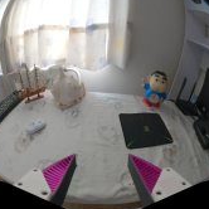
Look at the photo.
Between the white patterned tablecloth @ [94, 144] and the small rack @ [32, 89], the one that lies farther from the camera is the small rack.
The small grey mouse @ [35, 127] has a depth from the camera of 0.399 m.
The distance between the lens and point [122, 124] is 0.504 m.
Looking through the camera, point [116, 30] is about 0.653 m away.
